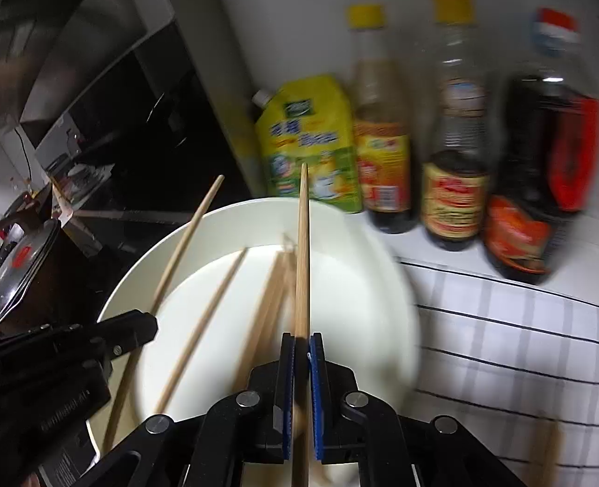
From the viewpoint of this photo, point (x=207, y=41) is 25cm away.
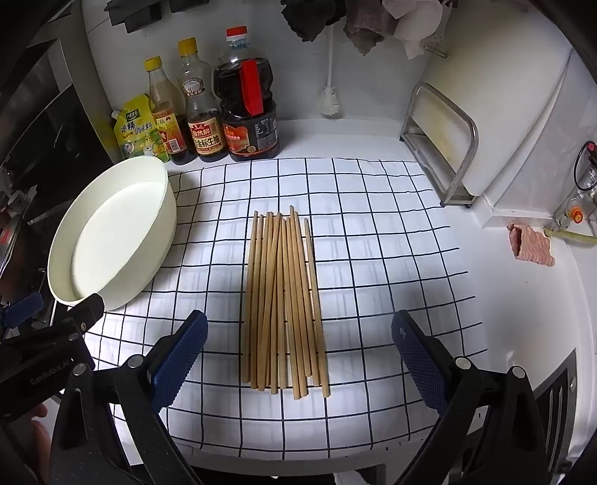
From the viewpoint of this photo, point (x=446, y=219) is 31cm away.
